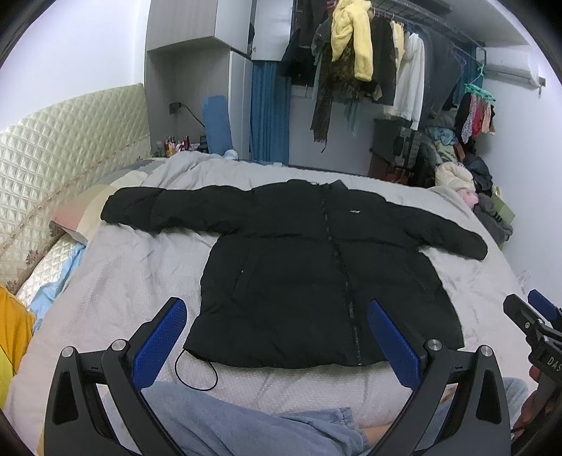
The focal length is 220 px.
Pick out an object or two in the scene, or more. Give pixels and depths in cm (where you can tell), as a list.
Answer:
- quilted cream headboard (63, 147)
- grey bedspread (116, 281): 43.3 cm
- black puffer jacket (315, 266): 47.7 cm

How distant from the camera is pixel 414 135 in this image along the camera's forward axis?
1.586m

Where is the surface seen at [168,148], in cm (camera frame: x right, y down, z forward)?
(-78.4, -63.8, 133.3)

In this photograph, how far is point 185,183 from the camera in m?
0.837

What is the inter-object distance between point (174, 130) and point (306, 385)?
1.787 m

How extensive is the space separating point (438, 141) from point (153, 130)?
2.509 meters

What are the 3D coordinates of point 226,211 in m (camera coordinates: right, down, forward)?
(-0.149, -0.075, 0.629)

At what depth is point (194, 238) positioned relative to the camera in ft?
2.003

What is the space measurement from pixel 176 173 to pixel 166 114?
33.29 inches

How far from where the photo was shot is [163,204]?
616mm

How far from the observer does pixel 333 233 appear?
1.881 feet

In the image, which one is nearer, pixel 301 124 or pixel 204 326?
pixel 204 326

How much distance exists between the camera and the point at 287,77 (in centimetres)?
180.8

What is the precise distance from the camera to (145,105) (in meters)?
0.948

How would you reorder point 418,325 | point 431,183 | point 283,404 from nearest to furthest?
1. point 283,404
2. point 418,325
3. point 431,183

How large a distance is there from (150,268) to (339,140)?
242.1cm

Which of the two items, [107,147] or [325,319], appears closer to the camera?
[325,319]

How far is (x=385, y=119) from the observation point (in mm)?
1941
